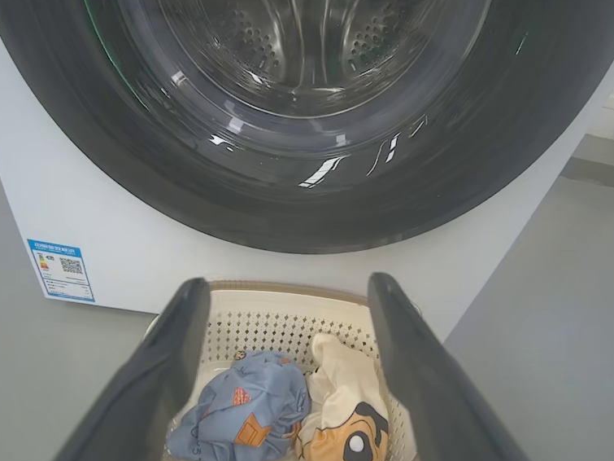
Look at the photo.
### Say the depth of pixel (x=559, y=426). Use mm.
approximately 579 millimeters

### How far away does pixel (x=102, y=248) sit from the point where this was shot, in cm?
approximately 49.2 centimeters

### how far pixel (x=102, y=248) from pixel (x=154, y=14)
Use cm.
approximately 28.6 centimeters

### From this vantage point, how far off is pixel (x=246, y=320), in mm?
approximately 532 millimeters

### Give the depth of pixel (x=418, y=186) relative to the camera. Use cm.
approximately 37.5 centimeters

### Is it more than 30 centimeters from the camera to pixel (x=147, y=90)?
yes

